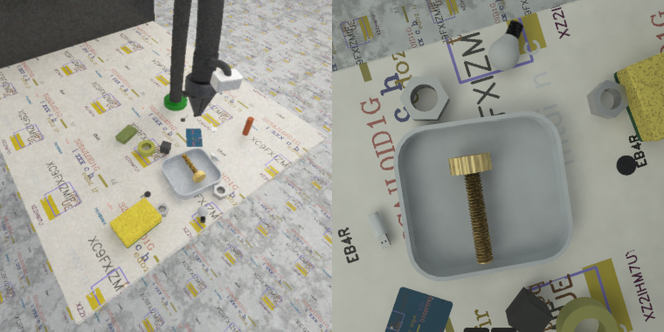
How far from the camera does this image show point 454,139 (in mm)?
333

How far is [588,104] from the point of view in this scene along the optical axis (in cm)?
34.6

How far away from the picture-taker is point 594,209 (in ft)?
1.157

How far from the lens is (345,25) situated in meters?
0.933

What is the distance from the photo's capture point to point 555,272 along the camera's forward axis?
0.353 meters

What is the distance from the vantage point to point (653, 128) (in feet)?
1.048

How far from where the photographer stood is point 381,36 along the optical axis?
944 millimetres

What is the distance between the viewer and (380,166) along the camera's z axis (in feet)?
1.088

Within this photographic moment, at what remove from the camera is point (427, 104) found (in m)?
0.332
